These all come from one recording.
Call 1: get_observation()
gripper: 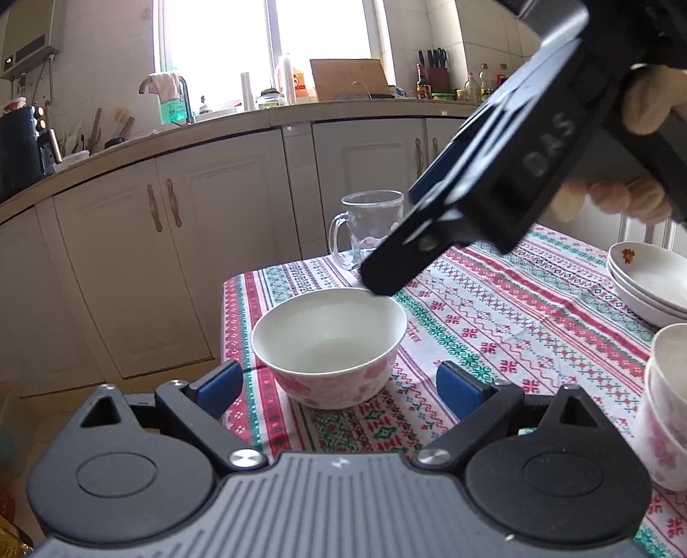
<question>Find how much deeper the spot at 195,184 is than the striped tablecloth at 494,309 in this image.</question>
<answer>487 millimeters, approximately.</answer>
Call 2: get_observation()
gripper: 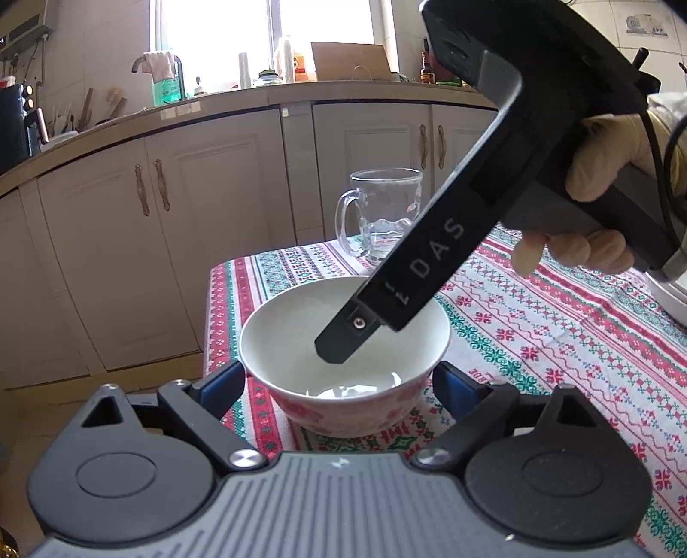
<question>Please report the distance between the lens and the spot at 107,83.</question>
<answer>Somewhere near 815 millimeters.</answer>
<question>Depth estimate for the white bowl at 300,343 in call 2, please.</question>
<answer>The white bowl at 300,343 in call 2 sits about 192 millimeters away.</answer>
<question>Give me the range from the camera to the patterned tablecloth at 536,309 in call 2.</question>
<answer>I'd say 247 millimeters.</answer>
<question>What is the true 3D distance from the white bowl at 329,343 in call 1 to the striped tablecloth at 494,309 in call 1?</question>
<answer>Somewhere around 176 millimeters.</answer>
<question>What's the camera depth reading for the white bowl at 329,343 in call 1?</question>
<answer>Looks like 270 millimeters.</answer>
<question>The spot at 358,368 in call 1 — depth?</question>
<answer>About 180 millimeters from the camera.</answer>
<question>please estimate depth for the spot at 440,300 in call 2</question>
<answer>Maybe 274 millimeters.</answer>
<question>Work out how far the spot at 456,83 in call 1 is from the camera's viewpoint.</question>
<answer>Roughly 1211 millimeters from the viewpoint.</answer>
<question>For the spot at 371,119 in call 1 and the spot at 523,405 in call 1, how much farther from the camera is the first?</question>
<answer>Roughly 787 millimeters farther from the camera.</answer>
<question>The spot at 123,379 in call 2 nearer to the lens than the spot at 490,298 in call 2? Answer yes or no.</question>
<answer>No.</answer>
